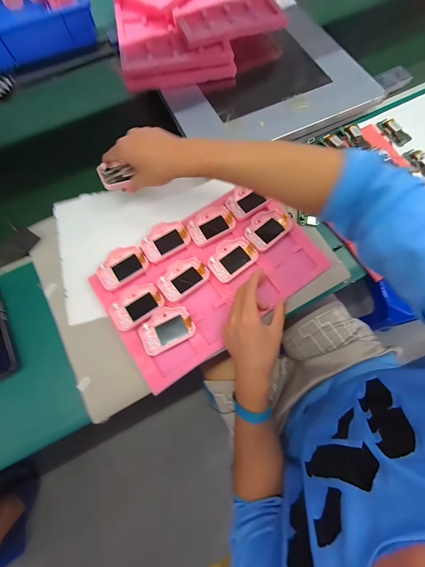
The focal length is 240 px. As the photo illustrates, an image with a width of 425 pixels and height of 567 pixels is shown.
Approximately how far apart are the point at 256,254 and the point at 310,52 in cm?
49.6

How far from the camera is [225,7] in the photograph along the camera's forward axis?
509 mm

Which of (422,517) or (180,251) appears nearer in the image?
(422,517)

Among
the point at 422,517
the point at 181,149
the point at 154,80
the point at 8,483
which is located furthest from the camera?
the point at 8,483

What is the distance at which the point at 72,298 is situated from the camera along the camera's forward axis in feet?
1.347

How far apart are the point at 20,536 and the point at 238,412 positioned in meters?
1.116

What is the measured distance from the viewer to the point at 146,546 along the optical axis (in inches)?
44.14

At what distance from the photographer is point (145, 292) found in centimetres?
40.8

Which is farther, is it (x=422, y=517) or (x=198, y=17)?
(x=198, y=17)

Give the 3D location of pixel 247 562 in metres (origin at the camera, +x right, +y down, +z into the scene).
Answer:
(0.044, 0.354, 0.299)

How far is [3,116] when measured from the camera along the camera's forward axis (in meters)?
0.578

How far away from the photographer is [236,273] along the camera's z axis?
0.410 metres

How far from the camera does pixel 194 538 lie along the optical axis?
1.230 m

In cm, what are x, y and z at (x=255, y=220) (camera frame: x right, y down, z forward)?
(7.8, -11.5, 43.1)

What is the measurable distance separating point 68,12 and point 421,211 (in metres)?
0.828

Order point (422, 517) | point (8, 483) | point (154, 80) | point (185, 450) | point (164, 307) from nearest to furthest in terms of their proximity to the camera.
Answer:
point (422, 517)
point (164, 307)
point (154, 80)
point (8, 483)
point (185, 450)

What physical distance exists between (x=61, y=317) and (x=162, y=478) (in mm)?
1361

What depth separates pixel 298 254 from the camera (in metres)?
0.422

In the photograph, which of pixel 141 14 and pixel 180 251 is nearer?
pixel 180 251

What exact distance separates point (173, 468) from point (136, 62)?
1.752 metres

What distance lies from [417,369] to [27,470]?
1.350m

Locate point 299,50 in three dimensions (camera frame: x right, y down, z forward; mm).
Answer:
(196, -523, 527)

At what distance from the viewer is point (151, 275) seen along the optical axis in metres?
0.416
